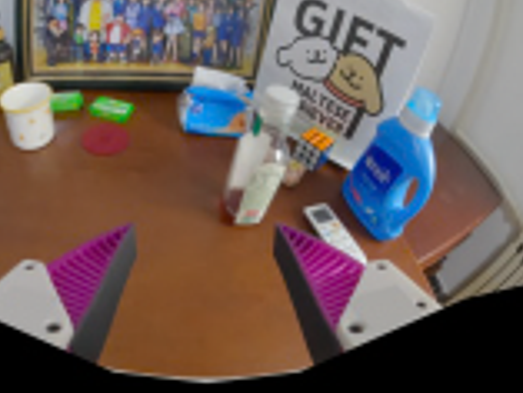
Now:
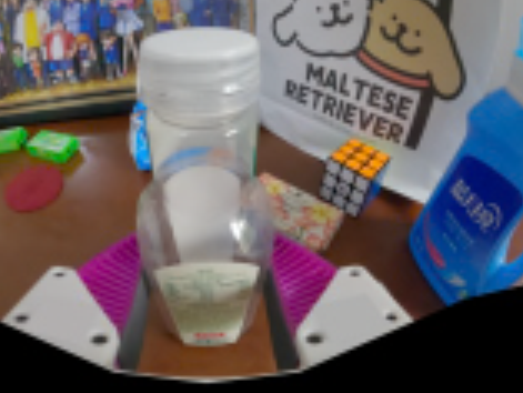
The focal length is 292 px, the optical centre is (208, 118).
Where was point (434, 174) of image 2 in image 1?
[356, 153]
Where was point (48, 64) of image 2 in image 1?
[105, 46]
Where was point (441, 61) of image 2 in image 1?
[371, 95]
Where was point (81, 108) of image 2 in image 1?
[127, 82]
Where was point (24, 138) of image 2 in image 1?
[82, 101]
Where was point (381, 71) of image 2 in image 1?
[336, 93]
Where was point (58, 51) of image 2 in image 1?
[115, 37]
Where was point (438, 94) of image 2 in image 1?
[366, 112]
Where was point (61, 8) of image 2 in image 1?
[124, 5]
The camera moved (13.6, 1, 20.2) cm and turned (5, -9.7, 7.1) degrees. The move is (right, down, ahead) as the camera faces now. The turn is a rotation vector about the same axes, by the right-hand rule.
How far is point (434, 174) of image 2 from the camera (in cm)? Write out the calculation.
In image 1: (356, 153)
Lens distortion: too large to triangulate
Depth ≈ 23.4 cm
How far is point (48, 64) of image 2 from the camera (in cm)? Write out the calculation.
In image 1: (105, 46)
Lens distortion: too large to triangulate
Depth ≈ 43.7 cm
